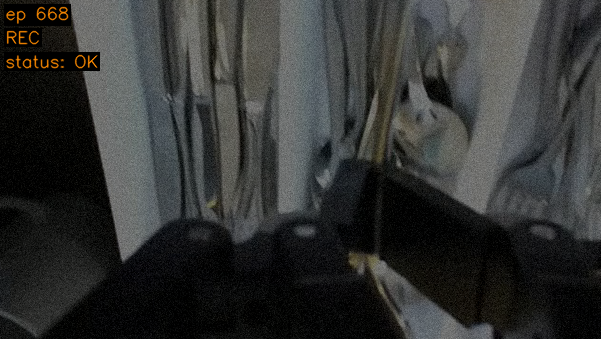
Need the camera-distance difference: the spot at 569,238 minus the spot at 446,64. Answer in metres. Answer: -0.198 m.
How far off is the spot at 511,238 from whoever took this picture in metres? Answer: 0.123 m.
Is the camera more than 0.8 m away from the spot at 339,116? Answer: No.
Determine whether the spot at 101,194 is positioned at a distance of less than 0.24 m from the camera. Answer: No.
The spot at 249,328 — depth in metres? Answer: 0.122 m.
